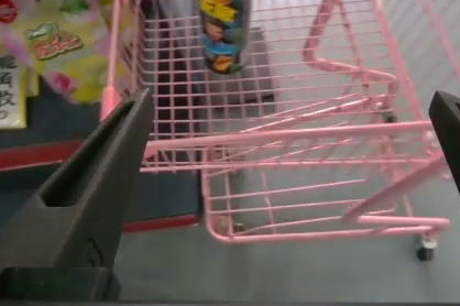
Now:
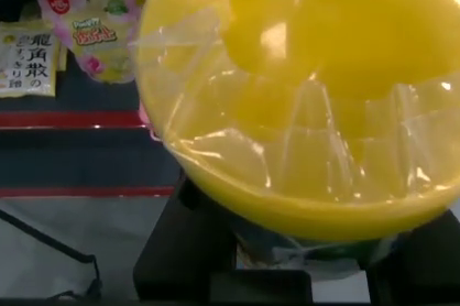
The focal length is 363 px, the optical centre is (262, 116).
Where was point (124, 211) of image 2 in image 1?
[141, 249]
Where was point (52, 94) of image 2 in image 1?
[22, 125]
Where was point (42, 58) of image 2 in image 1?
[7, 84]
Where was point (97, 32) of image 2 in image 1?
[57, 40]
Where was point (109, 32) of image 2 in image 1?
[71, 38]
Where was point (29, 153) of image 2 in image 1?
[28, 195]
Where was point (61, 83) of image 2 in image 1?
[32, 110]
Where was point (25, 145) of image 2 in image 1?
[24, 187]
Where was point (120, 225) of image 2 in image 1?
[138, 265]
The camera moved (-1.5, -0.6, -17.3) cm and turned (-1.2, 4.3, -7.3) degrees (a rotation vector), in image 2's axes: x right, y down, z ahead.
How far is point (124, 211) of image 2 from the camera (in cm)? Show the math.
Match in image 1: (141, 249)
Lens distortion: small
Corrected for the turn = (141, 249) rotated by (1.2, -4.3, 7.3) degrees = (95, 226)
Disparity in x = 95 - 124 = -29 px
Pixels from centre = 95 - 262 = -167 px
Depth = (focal length × move right - pixels from centre × move ahead) / disparity = (363 × (-1.5) - (-167) × (-17.3)) / (-29) = (-544.5 - 2889.1) / (-29) = -3433.6 / (-29) = 118.4 cm
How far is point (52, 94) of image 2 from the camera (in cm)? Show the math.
Match in image 1: (22, 125)
Lens distortion: small
Corrected for the turn = (22, 125) rotated by (1.2, -4.3, 7.3) degrees = (-18, 84)
Disparity in x = -18 - 52 = -70 px
Pixels from centre = -18 - 262 = -280 px
Depth = (focal length × move right - pixels from centre × move ahead) / disparity = (363 × (-1.5) - (-280) × (-17.3)) / (-70) = (-544.5 - 4844) / (-70) = -5388.5 / (-70) = 77.0 cm
